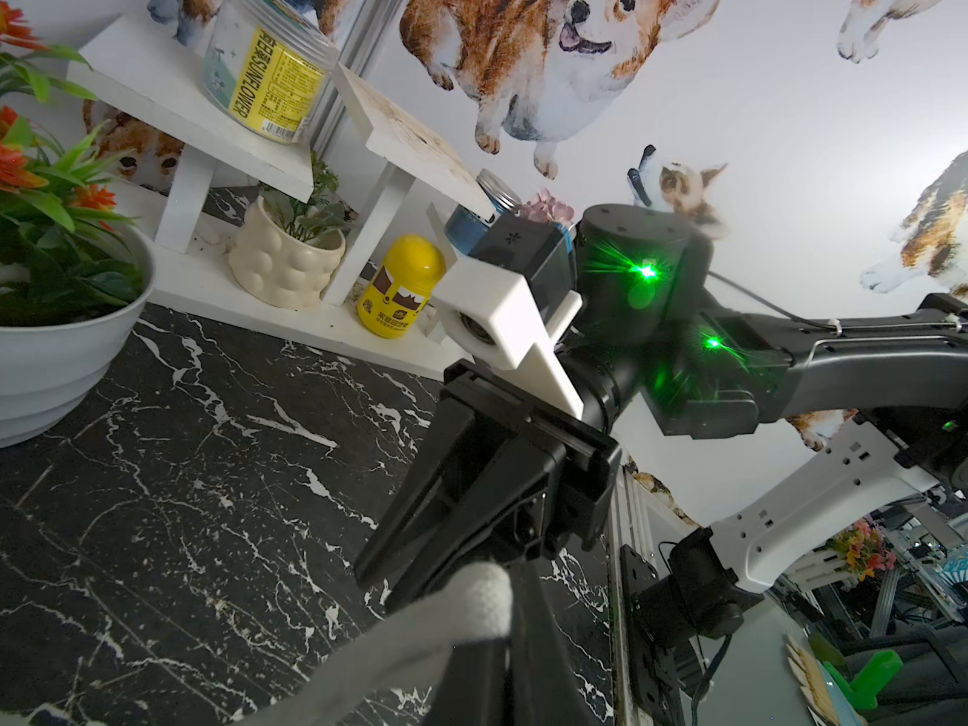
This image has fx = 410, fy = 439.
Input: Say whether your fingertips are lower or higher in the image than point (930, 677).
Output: The fingertips are higher in the image.
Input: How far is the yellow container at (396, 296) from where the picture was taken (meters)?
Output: From the lens, the yellow container at (396, 296) is about 0.497 m away.
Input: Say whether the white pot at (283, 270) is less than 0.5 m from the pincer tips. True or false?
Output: True
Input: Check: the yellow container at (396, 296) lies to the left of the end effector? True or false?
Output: True
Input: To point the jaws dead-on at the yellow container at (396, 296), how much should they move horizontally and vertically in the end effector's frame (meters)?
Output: The sideways and vertical offset from the gripper's axis to the yellow container at (396, 296) is 0.140 m to the left and 0.077 m down.
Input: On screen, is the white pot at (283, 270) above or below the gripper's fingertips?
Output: The white pot at (283, 270) appears above the gripper's fingertips in the image.
